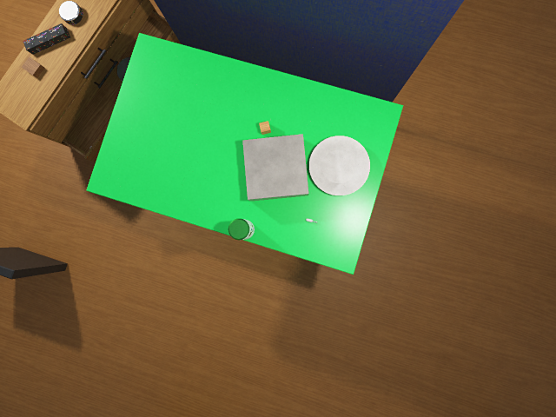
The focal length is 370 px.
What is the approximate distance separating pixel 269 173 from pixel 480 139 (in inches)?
51.17

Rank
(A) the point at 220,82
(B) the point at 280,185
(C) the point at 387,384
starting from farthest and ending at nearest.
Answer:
1. (C) the point at 387,384
2. (A) the point at 220,82
3. (B) the point at 280,185

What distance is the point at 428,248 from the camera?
185.4 cm

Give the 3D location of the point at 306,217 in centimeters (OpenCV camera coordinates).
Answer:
(9.4, 3.0, 121.8)

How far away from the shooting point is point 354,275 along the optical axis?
73.49 inches

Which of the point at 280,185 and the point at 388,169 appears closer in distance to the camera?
the point at 280,185

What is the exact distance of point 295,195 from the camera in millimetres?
1188

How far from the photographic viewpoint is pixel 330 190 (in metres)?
1.200

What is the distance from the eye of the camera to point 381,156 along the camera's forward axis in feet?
3.991

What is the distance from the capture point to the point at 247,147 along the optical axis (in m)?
1.182

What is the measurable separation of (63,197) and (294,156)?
1466 millimetres

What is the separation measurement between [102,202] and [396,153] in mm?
1585

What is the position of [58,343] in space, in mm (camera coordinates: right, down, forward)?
(-1159, 714, 1934)

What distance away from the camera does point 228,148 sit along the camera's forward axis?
1.249 metres

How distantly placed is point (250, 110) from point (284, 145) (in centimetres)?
19.2

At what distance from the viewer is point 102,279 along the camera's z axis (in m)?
1.943

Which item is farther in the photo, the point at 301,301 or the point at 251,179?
the point at 301,301
